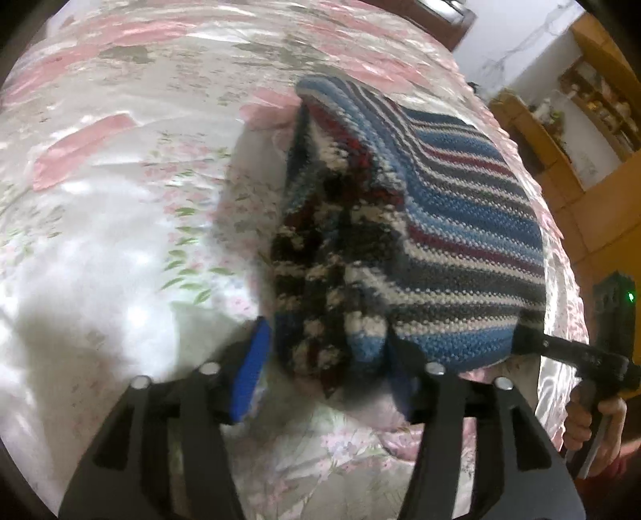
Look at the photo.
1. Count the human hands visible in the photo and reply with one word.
One
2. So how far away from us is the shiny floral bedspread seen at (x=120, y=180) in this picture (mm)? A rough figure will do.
106 mm
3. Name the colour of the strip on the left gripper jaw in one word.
Blue
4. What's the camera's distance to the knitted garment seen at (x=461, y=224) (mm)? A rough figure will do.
144 mm
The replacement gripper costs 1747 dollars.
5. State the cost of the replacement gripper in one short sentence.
The replacement gripper costs 1747 dollars.
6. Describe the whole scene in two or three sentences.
A striped knitted item lies on a shiny, pale fabric printed with pink flowers and green leaves. Black gripper jaws reach in from the bottom of the view, one of them with a blue strip. At the right, a hand holds another black device whose tip touches the knitted item, with wooden furniture behind it.
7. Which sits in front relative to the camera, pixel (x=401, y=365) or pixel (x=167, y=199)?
Pixel (x=401, y=365)
